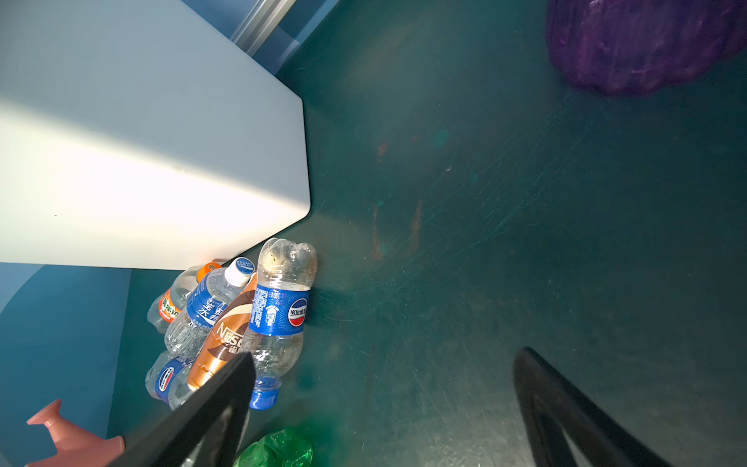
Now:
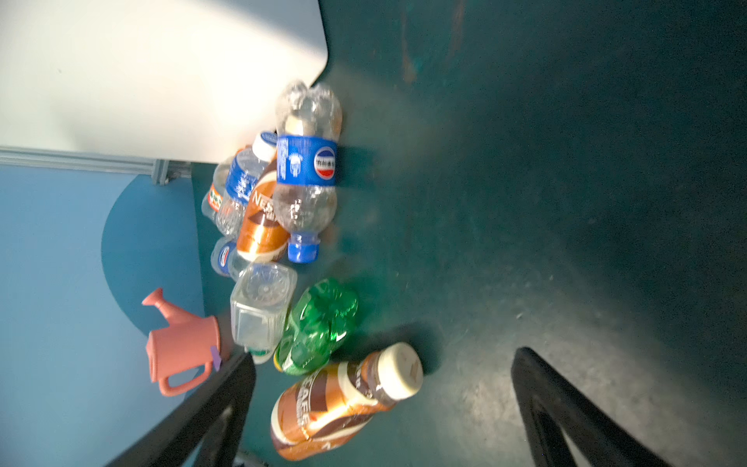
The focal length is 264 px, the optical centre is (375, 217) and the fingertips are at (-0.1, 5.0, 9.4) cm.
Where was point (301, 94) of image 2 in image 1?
[283, 250]
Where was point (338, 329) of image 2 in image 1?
out of view
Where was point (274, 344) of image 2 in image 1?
out of view
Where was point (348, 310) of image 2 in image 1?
[301, 458]
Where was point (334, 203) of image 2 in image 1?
[301, 343]
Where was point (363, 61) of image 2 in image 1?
[340, 224]
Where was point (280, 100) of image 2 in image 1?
[263, 253]
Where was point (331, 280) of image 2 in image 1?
[288, 430]
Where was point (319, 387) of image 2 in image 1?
out of view
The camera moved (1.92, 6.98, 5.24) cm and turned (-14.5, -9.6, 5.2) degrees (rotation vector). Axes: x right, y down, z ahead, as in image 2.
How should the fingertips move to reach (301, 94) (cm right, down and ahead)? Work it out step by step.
Same point in image 1: (283, 250)
Lens distortion: small, but non-square pixels can throw off triangulation
Depth: about 23.6 cm
Right of the camera: about -6.6 cm
Down from the camera: about -10.3 cm
Offset = (right, down, depth) - fingertips = (-6.6, -10.3, 23.6) - (-0.1, 5.0, 9.4) = (-6.5, -15.3, 14.2) cm
Between the fingers? no
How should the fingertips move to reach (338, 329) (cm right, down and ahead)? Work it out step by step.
Same point in image 1: out of view, so can't triangulate
Depth: about 23.2 cm
Right of the camera: about -3.3 cm
Down from the camera: about 9.2 cm
Offset = (right, down, depth) - fingertips = (-3.3, 9.2, 23.2) - (-0.1, 5.0, 9.4) = (-3.2, 4.2, 13.8) cm
Between the fingers? no
